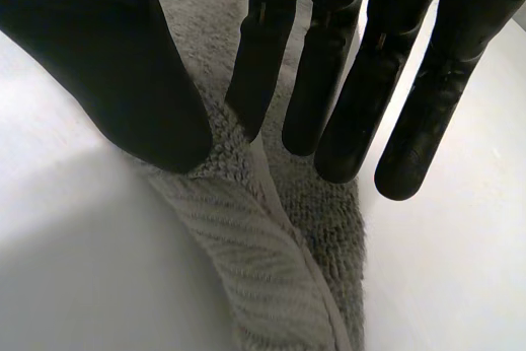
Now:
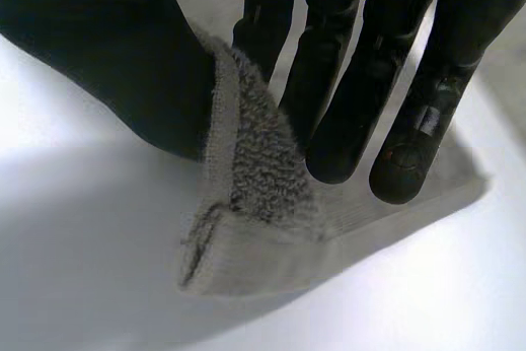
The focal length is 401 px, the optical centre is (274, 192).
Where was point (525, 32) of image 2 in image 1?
out of view
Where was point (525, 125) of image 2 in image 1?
out of view
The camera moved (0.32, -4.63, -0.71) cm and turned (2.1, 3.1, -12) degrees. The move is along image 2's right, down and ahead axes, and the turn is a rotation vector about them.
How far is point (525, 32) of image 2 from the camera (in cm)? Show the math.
In image 1: out of view, so can't triangulate
Depth by eye: about 54.7 cm
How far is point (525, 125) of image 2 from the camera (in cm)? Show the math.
In image 1: out of view, so can't triangulate
Depth by eye: about 57.1 cm
